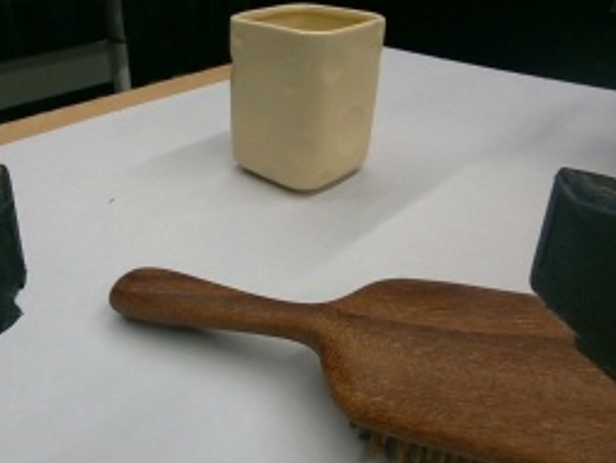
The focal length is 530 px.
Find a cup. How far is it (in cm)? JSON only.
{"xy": [306, 47], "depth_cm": 31.0}
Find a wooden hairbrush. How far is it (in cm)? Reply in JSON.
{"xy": [474, 393], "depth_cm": 17.3}
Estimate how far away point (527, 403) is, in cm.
16.9
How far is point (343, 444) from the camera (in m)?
0.198
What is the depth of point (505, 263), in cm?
29.8
